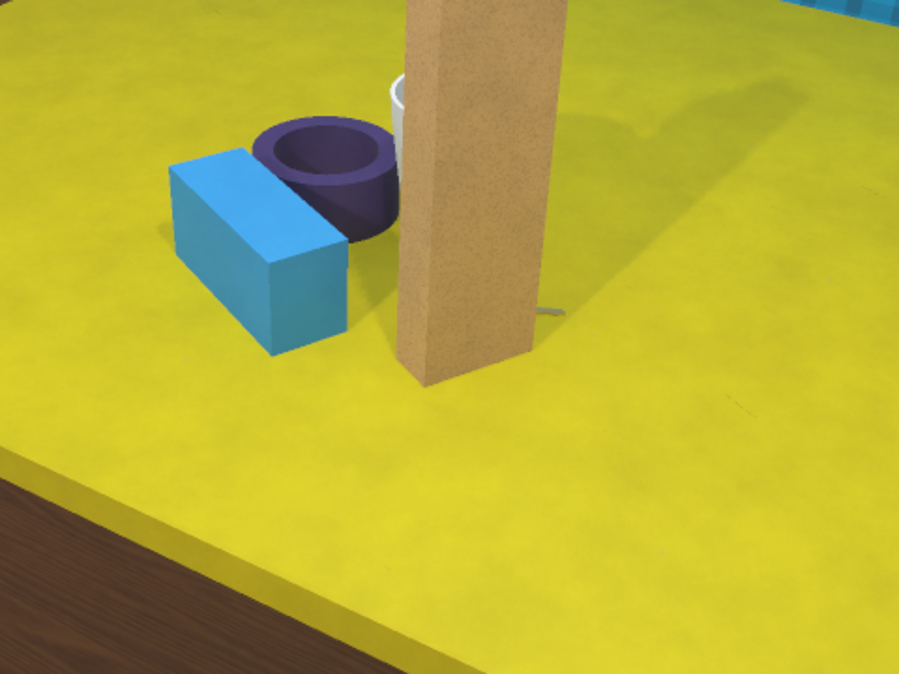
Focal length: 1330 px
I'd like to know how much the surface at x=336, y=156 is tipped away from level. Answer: 90°
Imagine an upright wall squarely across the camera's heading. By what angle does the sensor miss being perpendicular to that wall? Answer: 55°
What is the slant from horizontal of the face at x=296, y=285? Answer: 90°
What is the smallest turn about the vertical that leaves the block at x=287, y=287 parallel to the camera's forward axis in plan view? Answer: 36°
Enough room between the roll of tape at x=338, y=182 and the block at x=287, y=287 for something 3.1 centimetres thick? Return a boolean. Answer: false
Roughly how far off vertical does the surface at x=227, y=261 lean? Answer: 0°
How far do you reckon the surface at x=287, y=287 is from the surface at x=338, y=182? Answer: 13.4 centimetres
